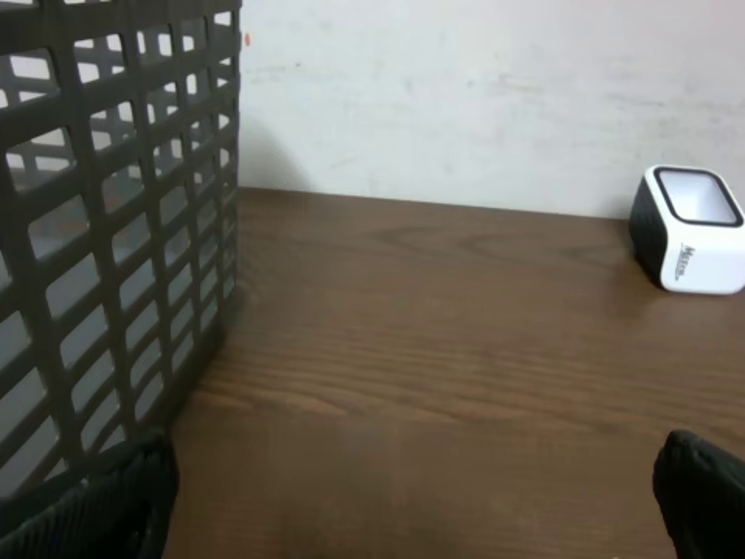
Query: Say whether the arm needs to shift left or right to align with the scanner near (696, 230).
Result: right
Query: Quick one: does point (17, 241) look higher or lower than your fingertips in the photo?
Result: higher
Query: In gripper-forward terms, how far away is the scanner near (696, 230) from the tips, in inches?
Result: 14.1
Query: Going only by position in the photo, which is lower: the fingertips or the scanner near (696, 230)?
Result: the fingertips
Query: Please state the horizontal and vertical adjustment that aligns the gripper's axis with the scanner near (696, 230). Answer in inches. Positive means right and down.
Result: 10.1, 3.4
